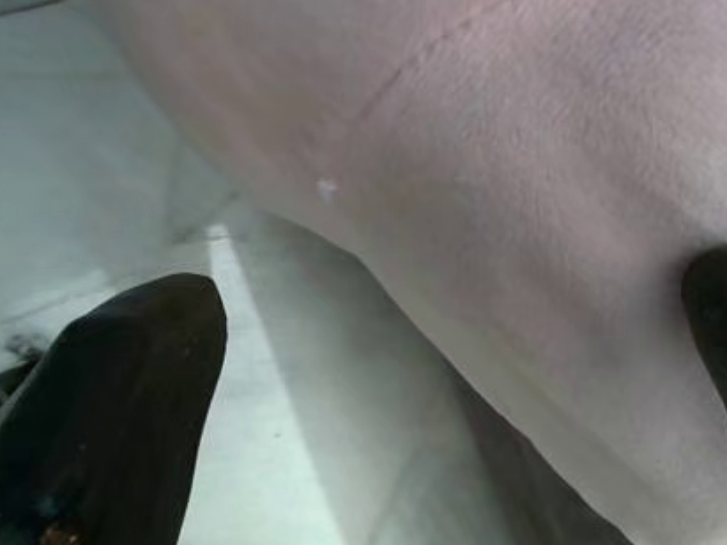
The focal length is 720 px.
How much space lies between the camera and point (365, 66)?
0.105m

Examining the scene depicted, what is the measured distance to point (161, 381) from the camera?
71 millimetres

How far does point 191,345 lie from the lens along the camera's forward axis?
0.082 metres

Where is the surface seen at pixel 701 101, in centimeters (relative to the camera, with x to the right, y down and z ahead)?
(4.4, -2.2, 9.4)

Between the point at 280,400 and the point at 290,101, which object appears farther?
the point at 280,400

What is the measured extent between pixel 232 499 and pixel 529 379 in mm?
606

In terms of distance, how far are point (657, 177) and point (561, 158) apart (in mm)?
13

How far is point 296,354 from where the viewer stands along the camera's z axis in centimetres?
69.8

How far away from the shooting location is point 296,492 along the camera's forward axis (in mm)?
693

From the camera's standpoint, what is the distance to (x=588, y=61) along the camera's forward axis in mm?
96

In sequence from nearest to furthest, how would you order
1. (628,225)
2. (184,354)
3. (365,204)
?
(184,354)
(628,225)
(365,204)

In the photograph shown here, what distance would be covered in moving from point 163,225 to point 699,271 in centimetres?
61.2

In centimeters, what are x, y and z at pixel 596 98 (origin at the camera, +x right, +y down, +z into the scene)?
(3.1, -2.3, 9.6)

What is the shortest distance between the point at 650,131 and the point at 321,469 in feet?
2.128

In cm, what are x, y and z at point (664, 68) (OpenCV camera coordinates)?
(3.9, -2.7, 9.4)

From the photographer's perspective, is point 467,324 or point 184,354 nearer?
point 184,354

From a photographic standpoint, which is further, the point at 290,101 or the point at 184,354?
the point at 290,101

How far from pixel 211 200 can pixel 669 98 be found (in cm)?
61.5

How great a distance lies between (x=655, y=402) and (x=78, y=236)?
2.014 feet

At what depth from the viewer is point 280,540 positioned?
684mm

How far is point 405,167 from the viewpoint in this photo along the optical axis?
0.363ft

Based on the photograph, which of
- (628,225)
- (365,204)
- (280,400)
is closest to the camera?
(628,225)

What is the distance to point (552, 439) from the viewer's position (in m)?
0.128
